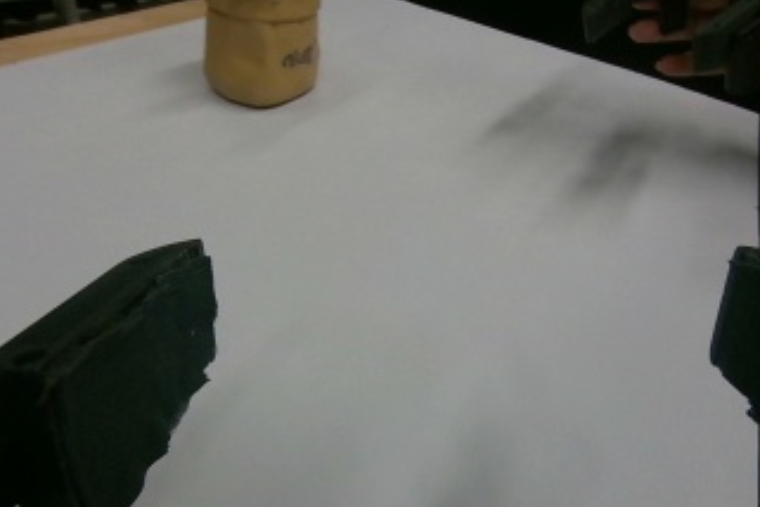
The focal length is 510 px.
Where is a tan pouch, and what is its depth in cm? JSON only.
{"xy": [261, 36], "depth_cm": 33.2}
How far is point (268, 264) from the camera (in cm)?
24.5
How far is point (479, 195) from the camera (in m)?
0.32
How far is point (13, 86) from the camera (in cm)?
33.8
